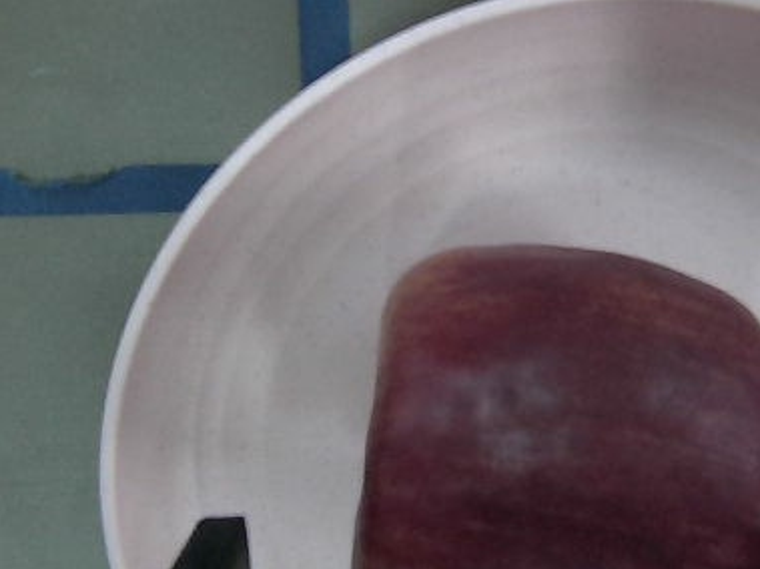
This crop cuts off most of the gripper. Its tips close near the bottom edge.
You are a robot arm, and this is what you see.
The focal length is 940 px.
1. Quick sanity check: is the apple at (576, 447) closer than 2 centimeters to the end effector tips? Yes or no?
no
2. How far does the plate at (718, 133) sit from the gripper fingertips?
approximately 8.6 centimeters
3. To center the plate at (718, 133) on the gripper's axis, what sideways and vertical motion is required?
right by 3.7 centimeters / up by 6.8 centimeters
